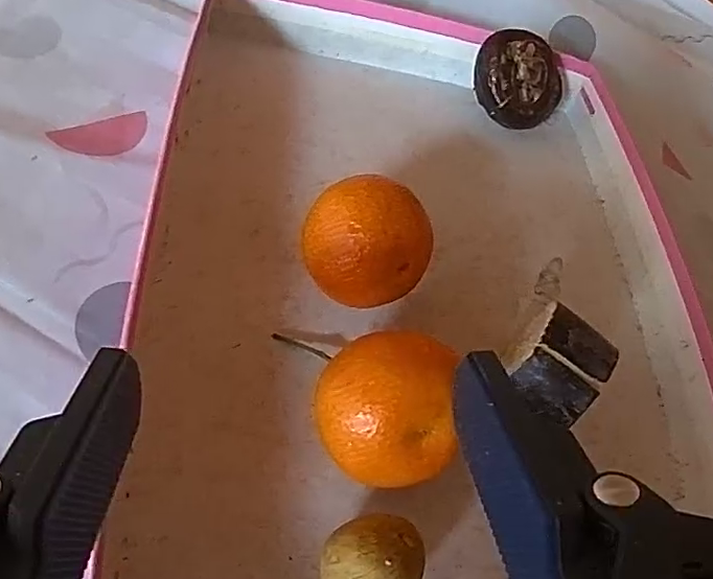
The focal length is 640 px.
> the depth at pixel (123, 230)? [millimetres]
About 195 mm from the camera.
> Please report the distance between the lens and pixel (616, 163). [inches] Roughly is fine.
Depth: 10 in.
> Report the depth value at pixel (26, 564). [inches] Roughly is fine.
I'd estimate 3 in.
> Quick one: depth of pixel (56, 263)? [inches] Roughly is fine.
Around 7 in.
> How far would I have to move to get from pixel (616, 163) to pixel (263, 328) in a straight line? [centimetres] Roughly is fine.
That's roughly 17 cm.
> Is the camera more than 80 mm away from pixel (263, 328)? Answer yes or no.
Yes.
